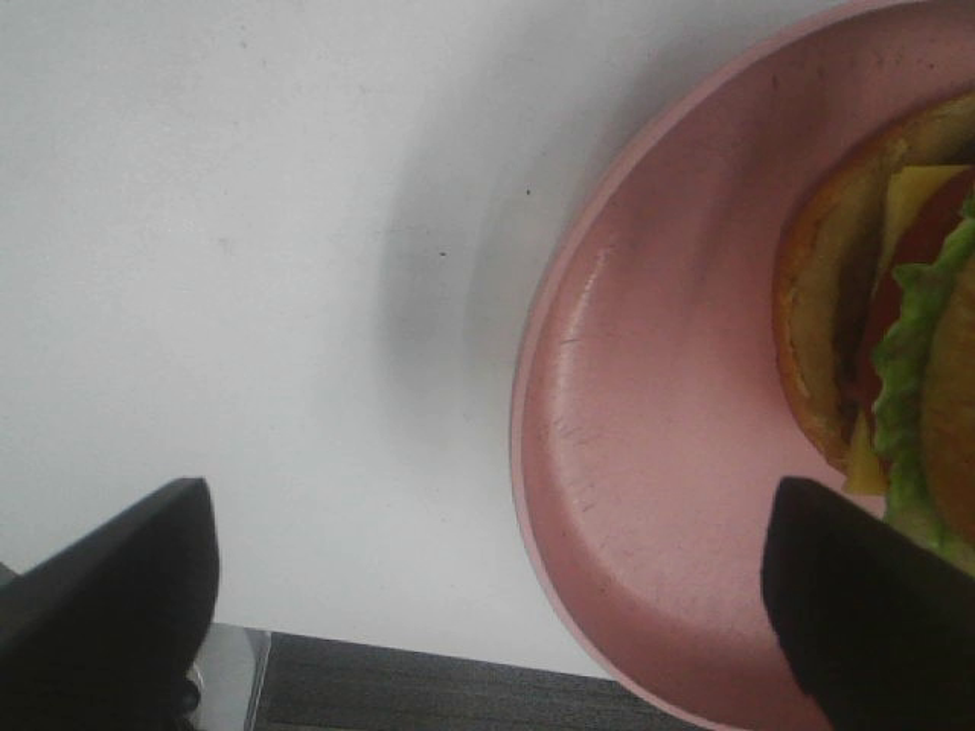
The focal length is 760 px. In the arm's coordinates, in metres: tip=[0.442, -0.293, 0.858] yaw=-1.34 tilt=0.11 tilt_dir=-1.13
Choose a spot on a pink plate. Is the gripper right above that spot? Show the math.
Pink plate: pixel (655, 434)
Spot straight below the gripper: (442, 333)
Error right in the image ~ 0.062 m
Error up in the image ~ -0.031 m
Image right, in the arm's axes = (cos(yaw), sin(yaw)) = (cos(-1.34), sin(-1.34)) = (0.229, -0.973)
Image up, in the arm's axes = (-sin(yaw), cos(yaw)) = (0.973, 0.229)
Move = error right * image right + error up * image up = 0.062 * (0.229, -0.973) + (-0.031) * (0.973, 0.229) = (-0.016, -0.067) m
New position = tip + move = (0.442, -0.293) + (-0.016, -0.067) = (0.426, -0.360) m
Length of the move = sqrt((-0.016)**2 + (-0.067)**2) = 0.069 m
Lined up (within 0.02 m)? 0.069 >= 0.02, so no
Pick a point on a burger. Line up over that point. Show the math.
Burger: pixel (875, 265)
Spot straight below the gripper: (442, 333)
Error right in the image ~ 0.101 m
Error up in the image ~ 0.026 m
Image right, in the arm's axes = (cos(yaw), sin(yaw)) = (cos(-1.34), sin(-1.34)) = (0.229, -0.973)
Image up, in the arm's axes = (-sin(yaw), cos(yaw)) = (0.973, 0.229)
Move = error right * image right + error up * image up = 0.101 * (0.229, -0.973) + 0.026 * (0.973, 0.229) = (0.048, -0.092) m
New position = tip + move = (0.442, -0.293) + (0.048, -0.092) = (0.490, -0.385) m
Length of the move = sqrt(0.048**2 + (-0.092)**2) = 0.104 m
Already lined up (within 0.02 m)? 0.104 >= 0.02, so no
